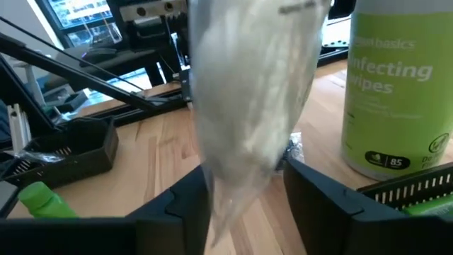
Q: If the lens is focused on the bottle at (x=43, y=202), should I tell the photographer to turn the focus nearer or farther to sharpen the white soft packet at (x=255, y=36)?
A: nearer
Q: If the bottle at (x=43, y=202) is tapped gently on its left side as the camera sees it, so it shifts a bit, are the white soft packet at (x=255, y=36) and the bottle at (x=43, y=202) closer together or further apart afterwards?
A: closer together
Q: Is `depth(the white soft packet at (x=255, y=36)) - depth(the bottle at (x=43, y=202))` negative or positive?
A: negative
Q: To check whether a tray fits between them, you run a ruler from the bottle at (x=43, y=202) toward the white soft packet at (x=255, y=36). Which way in the picture does it point, left or right?
A: right
